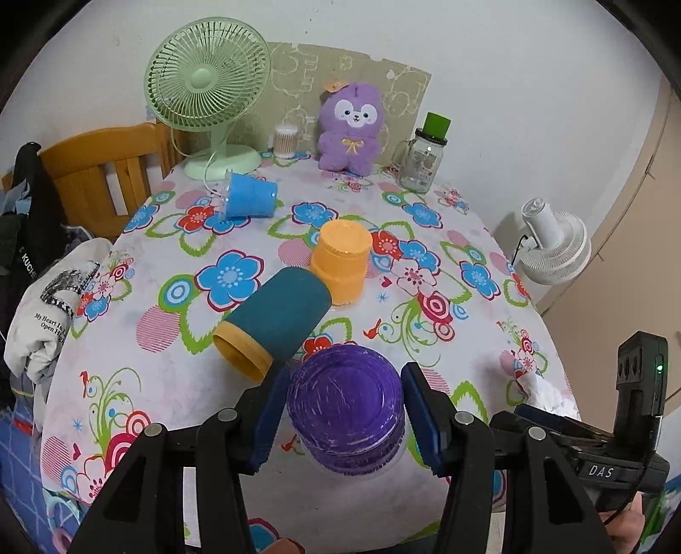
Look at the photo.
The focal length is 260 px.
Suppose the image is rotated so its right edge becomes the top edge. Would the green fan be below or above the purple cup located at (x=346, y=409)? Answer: below
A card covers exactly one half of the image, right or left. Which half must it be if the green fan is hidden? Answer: left
